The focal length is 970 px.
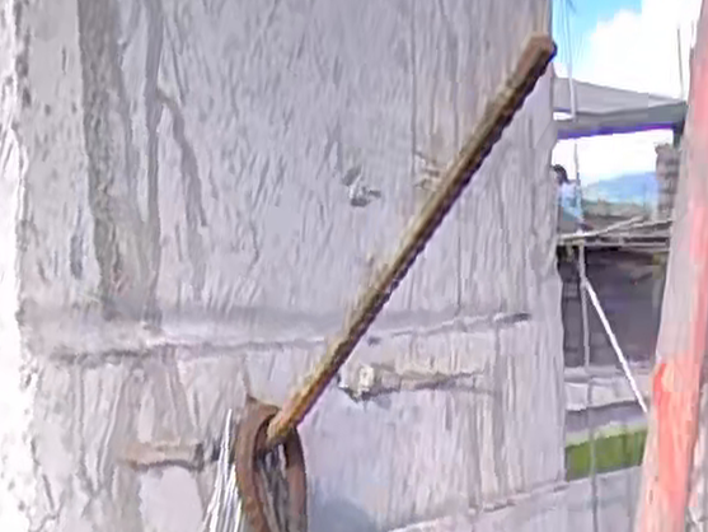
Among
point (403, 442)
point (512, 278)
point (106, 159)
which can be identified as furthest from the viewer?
point (512, 278)

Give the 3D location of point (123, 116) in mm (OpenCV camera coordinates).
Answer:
(-105, -68, 436)

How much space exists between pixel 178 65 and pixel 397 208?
16.6cm

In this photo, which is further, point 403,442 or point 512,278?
point 512,278

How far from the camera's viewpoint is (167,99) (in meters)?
0.448

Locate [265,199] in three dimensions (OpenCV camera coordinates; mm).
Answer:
(-45, -34, 486)

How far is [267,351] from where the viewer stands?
486 millimetres

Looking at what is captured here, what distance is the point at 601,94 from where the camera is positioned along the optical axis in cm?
178.3

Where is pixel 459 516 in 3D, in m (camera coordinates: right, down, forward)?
(0.065, 0.154, 0.596)

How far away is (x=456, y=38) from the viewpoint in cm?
58.5

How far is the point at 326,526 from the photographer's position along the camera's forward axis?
1.700 ft

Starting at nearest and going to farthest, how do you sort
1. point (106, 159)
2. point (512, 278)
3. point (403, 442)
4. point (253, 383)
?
point (106, 159)
point (253, 383)
point (403, 442)
point (512, 278)

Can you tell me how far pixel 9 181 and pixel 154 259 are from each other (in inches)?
2.87

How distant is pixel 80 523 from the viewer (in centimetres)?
42.6

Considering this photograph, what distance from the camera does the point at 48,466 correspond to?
1.367 feet

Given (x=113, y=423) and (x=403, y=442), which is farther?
(x=403, y=442)

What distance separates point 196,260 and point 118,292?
0.042m

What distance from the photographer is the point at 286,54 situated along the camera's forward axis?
48.9 cm

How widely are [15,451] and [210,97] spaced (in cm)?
18.5

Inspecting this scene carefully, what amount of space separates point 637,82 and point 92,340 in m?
1.591

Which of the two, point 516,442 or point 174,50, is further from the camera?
point 516,442

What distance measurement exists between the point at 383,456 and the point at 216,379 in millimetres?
133

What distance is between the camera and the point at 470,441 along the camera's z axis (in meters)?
0.605
